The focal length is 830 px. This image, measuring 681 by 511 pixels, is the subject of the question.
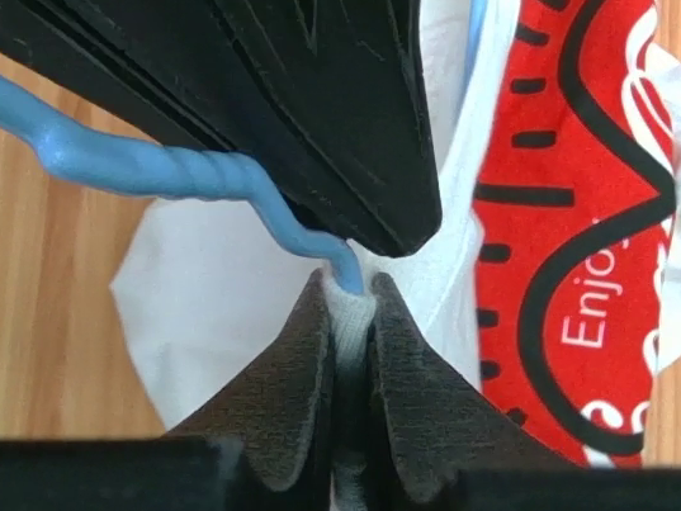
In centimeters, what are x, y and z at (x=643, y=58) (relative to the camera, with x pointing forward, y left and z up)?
(27.0, -10.2, 6.6)

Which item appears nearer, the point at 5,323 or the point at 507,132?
the point at 507,132

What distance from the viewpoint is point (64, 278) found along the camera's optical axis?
12.83 inches

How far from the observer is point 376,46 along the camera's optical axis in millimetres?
95

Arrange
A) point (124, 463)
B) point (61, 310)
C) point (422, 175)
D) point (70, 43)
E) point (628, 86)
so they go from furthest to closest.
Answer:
1. point (61, 310)
2. point (628, 86)
3. point (422, 175)
4. point (70, 43)
5. point (124, 463)

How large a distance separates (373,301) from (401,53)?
0.142 ft

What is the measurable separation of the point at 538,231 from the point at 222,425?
0.20 metres

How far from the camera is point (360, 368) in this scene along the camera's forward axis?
10.1cm

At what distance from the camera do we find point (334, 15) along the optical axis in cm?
8.8

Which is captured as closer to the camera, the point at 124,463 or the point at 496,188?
the point at 124,463

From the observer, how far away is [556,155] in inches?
10.65

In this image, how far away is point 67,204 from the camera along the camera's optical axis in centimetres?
32.7

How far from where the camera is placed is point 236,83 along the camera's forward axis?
8.6 centimetres

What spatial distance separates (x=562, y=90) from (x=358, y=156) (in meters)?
0.19

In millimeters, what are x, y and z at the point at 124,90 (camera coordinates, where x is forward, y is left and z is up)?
(88, 23, 18)

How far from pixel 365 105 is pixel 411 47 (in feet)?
0.04

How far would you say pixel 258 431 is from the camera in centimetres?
8.2

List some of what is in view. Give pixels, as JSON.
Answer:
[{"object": "hanger", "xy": [145, 168]}]
